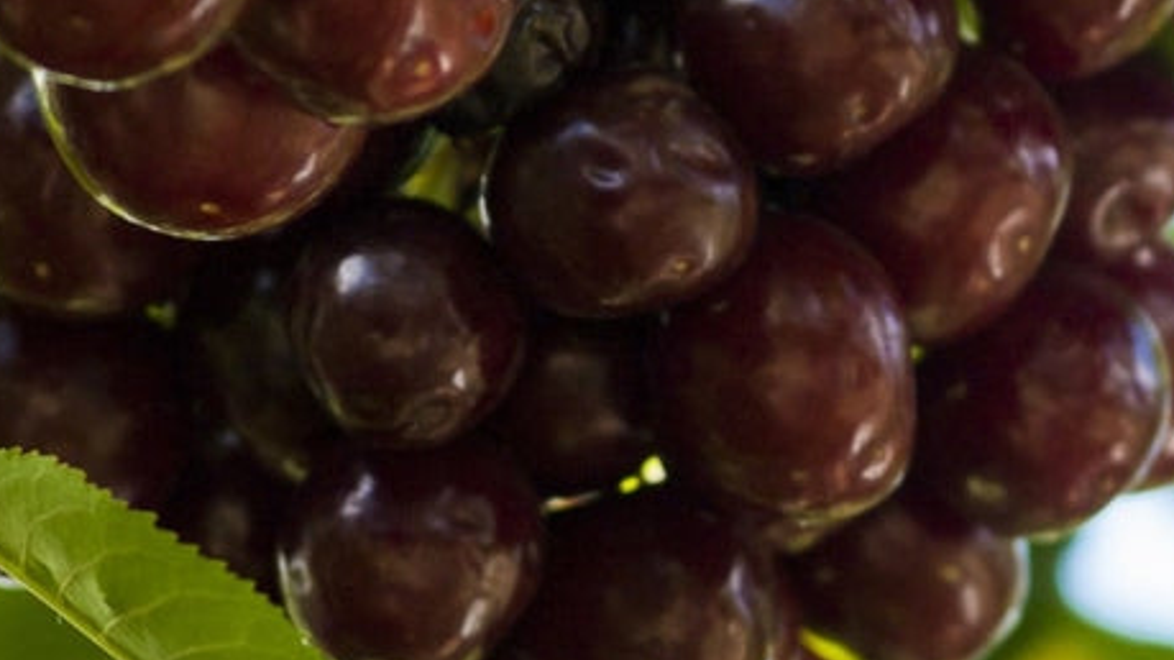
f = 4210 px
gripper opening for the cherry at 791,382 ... 2.3 centimetres
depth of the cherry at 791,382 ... 29.0 centimetres
